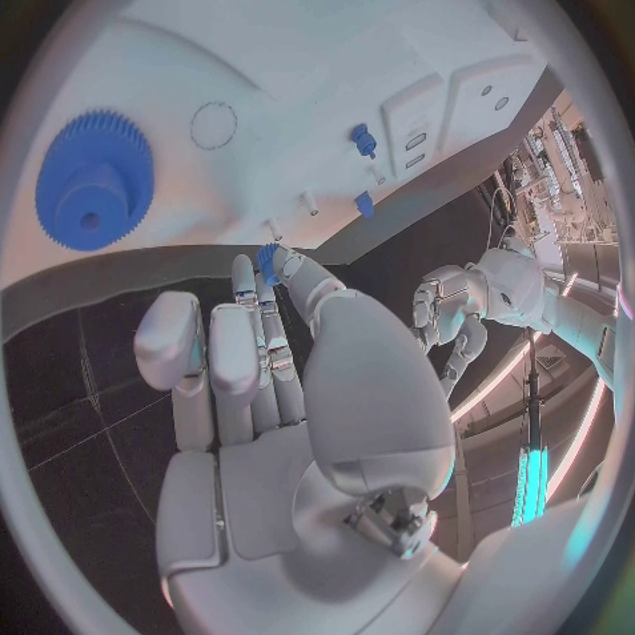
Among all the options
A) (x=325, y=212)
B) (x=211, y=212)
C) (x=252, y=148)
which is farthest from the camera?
(x=325, y=212)

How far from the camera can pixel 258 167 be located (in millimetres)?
98

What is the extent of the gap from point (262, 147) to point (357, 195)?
0.149 m

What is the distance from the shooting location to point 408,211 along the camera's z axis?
374 mm

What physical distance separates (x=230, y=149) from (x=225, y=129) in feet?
0.041

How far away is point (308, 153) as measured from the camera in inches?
4.28

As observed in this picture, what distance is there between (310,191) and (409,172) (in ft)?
0.443

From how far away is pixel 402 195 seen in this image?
0.870ft

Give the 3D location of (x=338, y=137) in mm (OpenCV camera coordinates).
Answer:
(16, -104, 105)

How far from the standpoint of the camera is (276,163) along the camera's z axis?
0.103 m

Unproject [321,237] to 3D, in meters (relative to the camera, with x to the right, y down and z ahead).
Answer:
(0.007, -0.107, 0.290)

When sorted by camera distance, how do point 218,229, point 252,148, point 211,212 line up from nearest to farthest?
point 252,148 < point 211,212 < point 218,229

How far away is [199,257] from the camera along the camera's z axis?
5.87 inches

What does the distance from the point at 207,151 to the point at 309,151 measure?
69 mm

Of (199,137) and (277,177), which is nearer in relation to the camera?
(199,137)

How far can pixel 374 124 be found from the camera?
102mm

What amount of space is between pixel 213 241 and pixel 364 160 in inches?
5.98

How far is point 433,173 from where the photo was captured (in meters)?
0.223

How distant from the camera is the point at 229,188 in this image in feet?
0.330

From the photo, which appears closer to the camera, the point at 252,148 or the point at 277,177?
the point at 252,148

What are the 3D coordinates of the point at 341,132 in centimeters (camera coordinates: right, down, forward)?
(1.8, -10.5, 10.1)

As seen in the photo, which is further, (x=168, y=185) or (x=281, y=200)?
(x=281, y=200)

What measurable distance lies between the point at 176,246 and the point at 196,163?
70 millimetres
